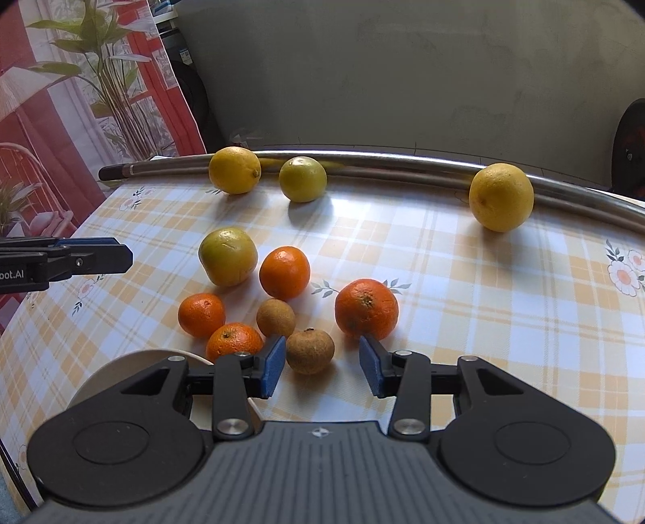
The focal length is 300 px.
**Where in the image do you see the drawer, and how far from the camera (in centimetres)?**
I don't see the drawer anywhere in the frame.

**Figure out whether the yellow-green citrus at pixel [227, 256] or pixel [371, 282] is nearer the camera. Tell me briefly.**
Pretty sure it's pixel [371, 282].

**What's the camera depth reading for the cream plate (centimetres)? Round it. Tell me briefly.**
I'd estimate 18 cm.

